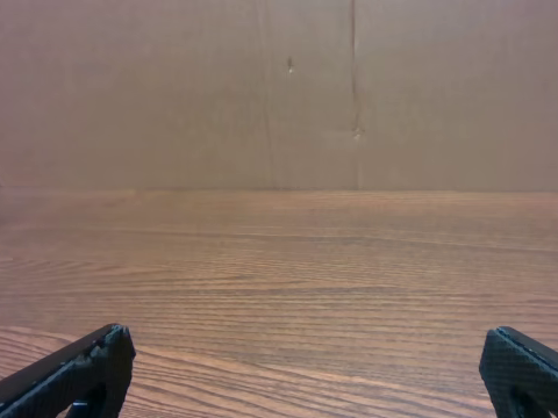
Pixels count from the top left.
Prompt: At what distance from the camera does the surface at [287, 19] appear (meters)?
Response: Roughly 0.564 meters from the viewpoint.

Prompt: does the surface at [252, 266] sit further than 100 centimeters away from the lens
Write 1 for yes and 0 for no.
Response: 0

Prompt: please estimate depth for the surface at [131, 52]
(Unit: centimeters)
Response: 66.5 centimeters, roughly.

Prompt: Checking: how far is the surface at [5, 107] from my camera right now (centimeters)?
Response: It's 80.6 centimeters away.

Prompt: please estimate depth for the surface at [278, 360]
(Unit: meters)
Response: 0.331 meters from the camera.

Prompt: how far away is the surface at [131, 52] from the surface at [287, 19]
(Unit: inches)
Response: The distance is about 11.2 inches.

